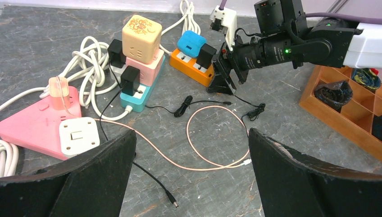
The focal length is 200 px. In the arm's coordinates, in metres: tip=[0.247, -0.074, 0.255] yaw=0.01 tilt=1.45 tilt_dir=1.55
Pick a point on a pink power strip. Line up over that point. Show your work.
Pink power strip: at (31, 122)
Where the gripper would land: (164, 190)
Error right in the image ≈ -0.230 m
Error up in the image ≈ 0.090 m
Image right, in the arm's axes = (cos(yaw), sin(yaw)) = (cos(0.01), sin(0.01)) = (1.000, 0.010)
Image up, in the arm's axes = (-sin(yaw), cos(yaw)) = (-0.010, 1.000)
Move = error right × image right + error up × image up = -0.230 × (1.000, 0.010) + 0.090 × (-0.010, 1.000) = (-0.231, 0.088) m
Target = tip + move = (0.247, -0.074) + (-0.231, 0.088) = (0.016, 0.014) m
Length of the move = √((-0.231)² + 0.088²) = 0.247 m
Lined up before the move (within 0.02 m)? 0.247 ≥ 0.02, so no
